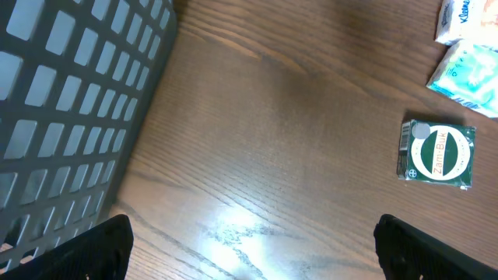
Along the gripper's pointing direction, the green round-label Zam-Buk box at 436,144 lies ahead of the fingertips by 15.9cm.
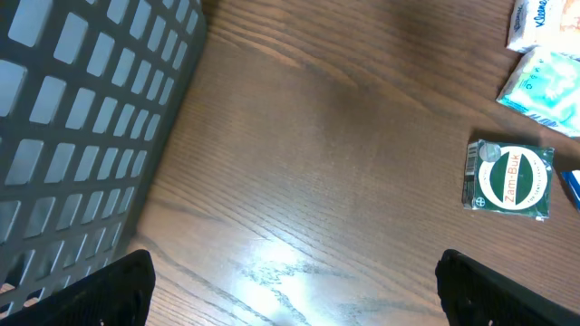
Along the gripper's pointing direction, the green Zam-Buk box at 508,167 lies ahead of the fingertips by 15.8cm.
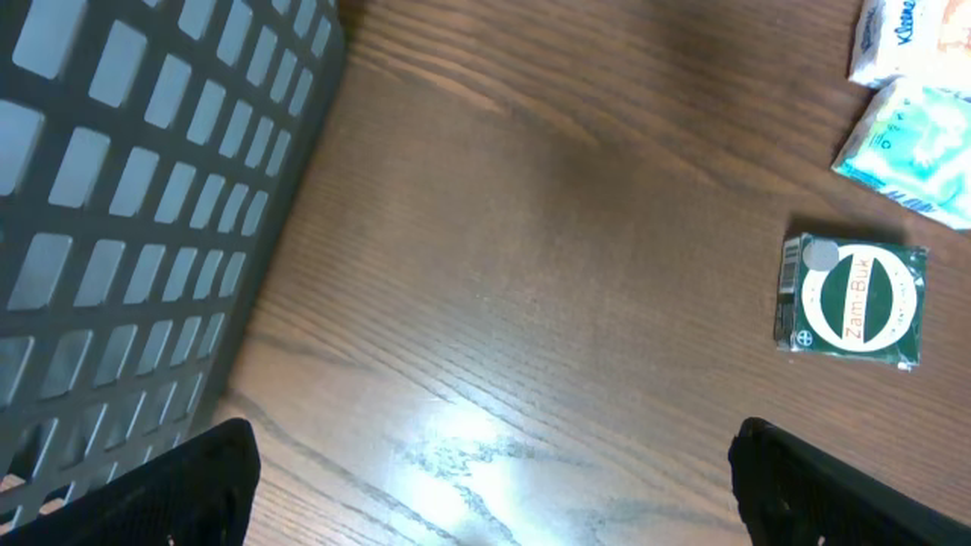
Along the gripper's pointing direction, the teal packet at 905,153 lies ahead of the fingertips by 18.5cm.
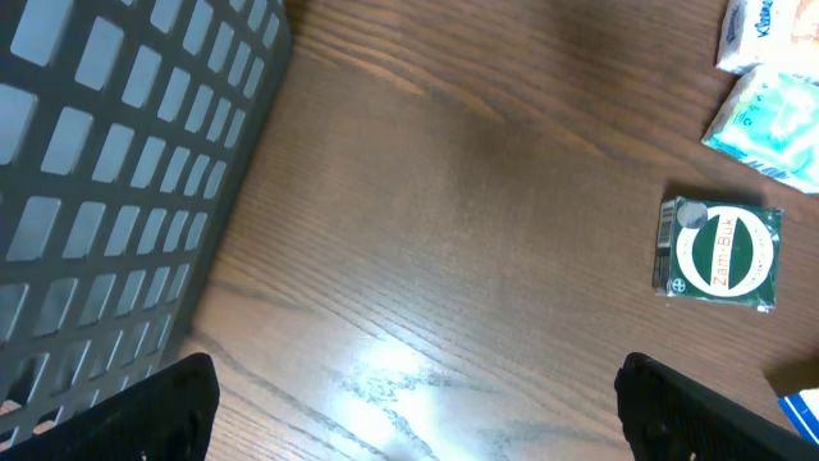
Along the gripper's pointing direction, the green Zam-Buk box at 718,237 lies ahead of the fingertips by 15.8cm.
